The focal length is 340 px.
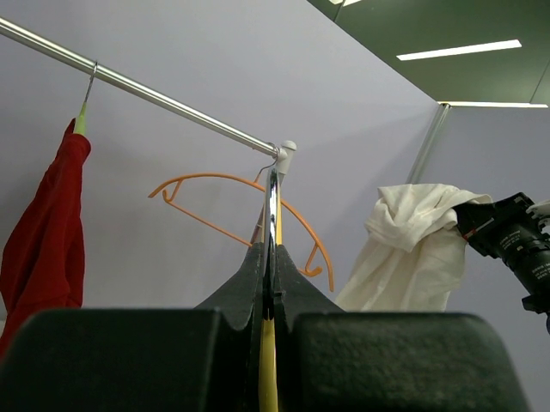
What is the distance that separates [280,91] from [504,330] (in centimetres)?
82.2

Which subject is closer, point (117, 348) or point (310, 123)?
point (117, 348)

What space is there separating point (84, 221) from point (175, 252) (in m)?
0.22

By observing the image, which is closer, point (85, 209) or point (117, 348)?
point (117, 348)

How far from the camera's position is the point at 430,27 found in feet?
7.14

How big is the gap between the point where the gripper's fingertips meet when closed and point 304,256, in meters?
0.90

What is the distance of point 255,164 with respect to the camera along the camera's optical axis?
871 mm

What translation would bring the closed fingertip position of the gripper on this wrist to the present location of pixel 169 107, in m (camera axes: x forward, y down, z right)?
(0.363, -0.175, -0.162)

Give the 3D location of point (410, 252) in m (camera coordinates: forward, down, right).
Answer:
(0.583, 0.076, 0.234)

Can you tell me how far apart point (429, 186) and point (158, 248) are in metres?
0.61

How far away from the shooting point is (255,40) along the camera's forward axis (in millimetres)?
781

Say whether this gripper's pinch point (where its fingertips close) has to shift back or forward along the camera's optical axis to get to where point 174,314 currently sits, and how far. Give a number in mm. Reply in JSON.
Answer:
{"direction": "back", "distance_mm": 115}

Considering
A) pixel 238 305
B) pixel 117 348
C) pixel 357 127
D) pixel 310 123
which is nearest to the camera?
pixel 117 348

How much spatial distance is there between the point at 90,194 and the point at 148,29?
36.2cm

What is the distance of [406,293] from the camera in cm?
58.1

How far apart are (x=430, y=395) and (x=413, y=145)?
121.5 centimetres

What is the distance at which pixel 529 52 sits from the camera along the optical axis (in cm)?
196.4

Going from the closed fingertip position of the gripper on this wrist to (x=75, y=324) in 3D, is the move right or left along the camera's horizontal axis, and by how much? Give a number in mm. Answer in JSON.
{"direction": "left", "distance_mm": 18}

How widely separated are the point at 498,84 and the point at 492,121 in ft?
5.13

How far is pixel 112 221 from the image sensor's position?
0.74m

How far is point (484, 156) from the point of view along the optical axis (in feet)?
3.25

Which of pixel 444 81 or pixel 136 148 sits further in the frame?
pixel 444 81

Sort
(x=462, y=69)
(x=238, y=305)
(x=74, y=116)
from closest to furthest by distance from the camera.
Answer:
1. (x=238, y=305)
2. (x=74, y=116)
3. (x=462, y=69)

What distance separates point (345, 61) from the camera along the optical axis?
0.91 meters

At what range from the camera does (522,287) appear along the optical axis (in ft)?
2.71

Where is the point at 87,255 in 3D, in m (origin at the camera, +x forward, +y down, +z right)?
(0.740, 0.103, -0.421)

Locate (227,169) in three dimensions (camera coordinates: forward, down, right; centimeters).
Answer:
(83.7, -9.9, -12.2)
